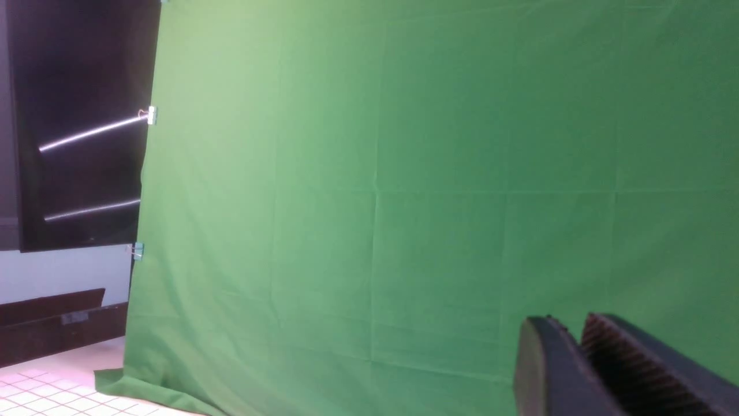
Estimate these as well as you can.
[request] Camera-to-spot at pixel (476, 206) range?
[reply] 722 millimeters.
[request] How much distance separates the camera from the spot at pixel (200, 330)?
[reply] 914 millimeters.
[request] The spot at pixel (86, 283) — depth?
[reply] 2013 millimeters.
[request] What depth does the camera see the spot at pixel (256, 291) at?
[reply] 870 millimeters.
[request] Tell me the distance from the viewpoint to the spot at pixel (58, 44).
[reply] 1050 millimeters.
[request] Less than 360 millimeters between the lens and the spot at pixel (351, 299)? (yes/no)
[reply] No.
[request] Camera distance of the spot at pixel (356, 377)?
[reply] 788 millimeters.
